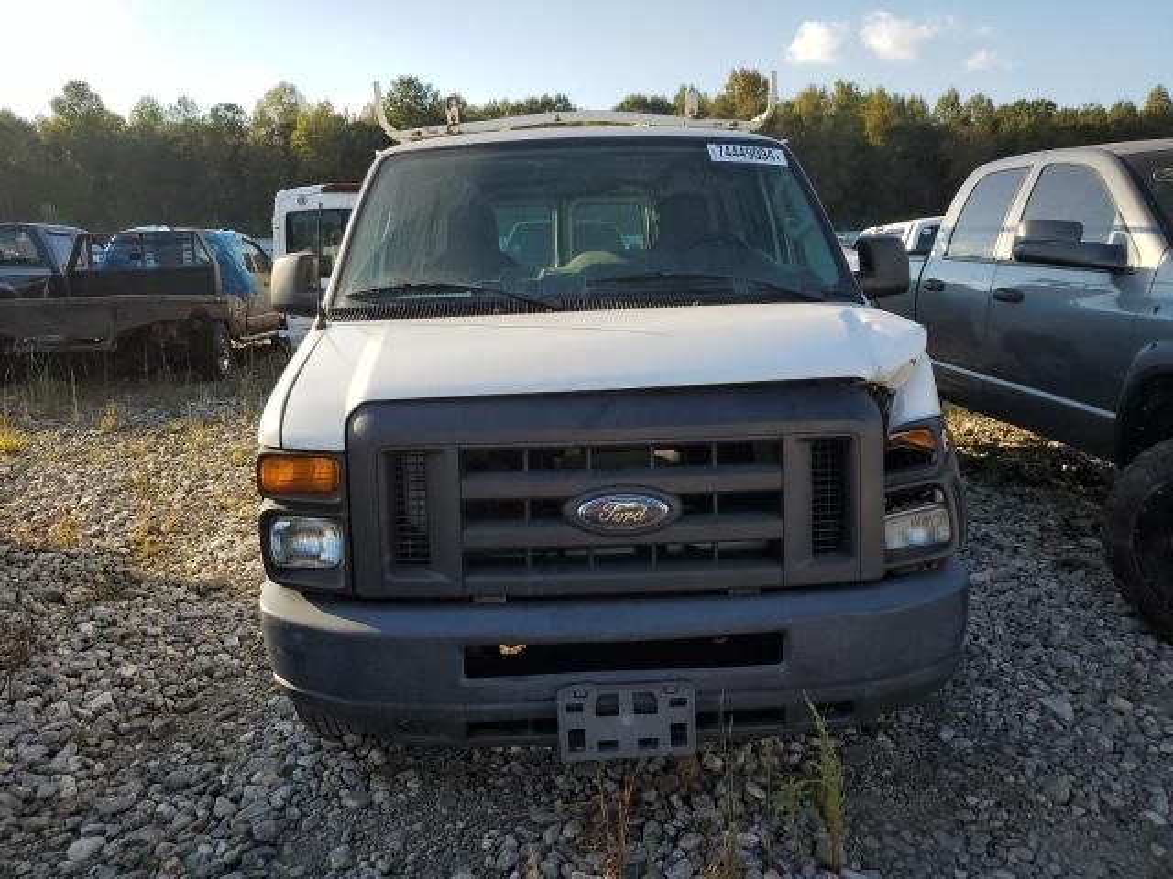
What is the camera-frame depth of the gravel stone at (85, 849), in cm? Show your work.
Edge pixels: (67, 858), (104, 838)
Physical size parallel to the image plane ≈ 12.5 cm
Apparent size = √((104 − 67)² + (858 − 838)²) = 42 px
Focal length ≈ 980 px
Depth = focal length × physical size ÷ apparent size = 980 × 12.5 ÷ 42 = 291.7 cm
